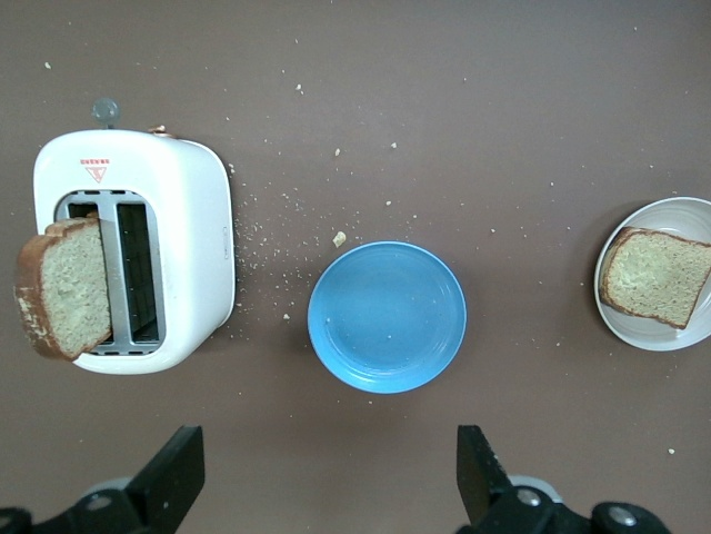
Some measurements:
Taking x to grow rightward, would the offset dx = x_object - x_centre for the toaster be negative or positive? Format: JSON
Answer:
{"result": "negative"}
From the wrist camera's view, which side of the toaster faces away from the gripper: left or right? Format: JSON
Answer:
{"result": "left"}
